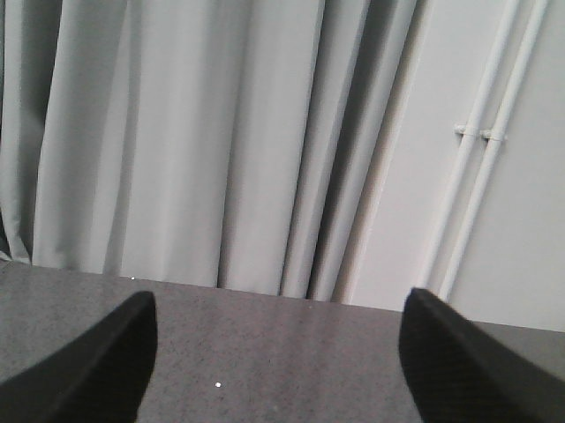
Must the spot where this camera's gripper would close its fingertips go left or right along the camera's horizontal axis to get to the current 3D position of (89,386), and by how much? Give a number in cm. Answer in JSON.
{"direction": "left", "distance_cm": 3.5}

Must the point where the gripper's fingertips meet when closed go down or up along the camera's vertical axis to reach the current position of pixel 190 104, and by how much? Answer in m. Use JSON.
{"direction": "up", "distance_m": 0.181}

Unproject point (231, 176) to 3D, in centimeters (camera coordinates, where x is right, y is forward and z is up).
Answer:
(-9.1, 72.6, 4.3)

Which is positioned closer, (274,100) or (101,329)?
(101,329)

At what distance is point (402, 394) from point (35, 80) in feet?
2.188

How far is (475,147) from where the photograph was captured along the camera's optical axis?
73.5cm

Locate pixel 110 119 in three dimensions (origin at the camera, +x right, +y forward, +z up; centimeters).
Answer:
(-27.4, 68.2, 13.0)

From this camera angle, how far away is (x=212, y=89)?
0.657 m

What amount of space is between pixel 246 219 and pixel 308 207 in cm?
10.8

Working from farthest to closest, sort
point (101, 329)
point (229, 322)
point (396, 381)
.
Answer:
point (229, 322)
point (396, 381)
point (101, 329)

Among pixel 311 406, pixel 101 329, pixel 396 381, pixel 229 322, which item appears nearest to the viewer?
pixel 101 329

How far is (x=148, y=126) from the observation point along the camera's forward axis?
69.7 cm

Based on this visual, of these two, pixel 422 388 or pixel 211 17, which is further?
pixel 211 17

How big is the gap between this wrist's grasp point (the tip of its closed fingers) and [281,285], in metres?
0.666

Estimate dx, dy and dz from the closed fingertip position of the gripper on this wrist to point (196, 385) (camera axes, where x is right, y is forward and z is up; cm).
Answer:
(-10.5, 39.1, -18.3)

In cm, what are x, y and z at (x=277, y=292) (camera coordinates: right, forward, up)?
(-1.4, 76.8, -16.0)

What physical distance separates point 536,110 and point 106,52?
70.2 centimetres

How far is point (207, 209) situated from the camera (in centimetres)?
70.9

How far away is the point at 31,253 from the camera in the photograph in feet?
2.289

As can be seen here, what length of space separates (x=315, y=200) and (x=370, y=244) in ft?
0.439

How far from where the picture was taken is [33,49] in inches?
23.90

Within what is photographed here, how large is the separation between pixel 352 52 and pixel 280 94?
127mm

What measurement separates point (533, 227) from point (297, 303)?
45.7 centimetres

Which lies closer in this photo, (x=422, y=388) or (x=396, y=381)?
(x=422, y=388)

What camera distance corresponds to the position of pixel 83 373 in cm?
7.5

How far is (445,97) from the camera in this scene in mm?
713

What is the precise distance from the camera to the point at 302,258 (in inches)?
29.54
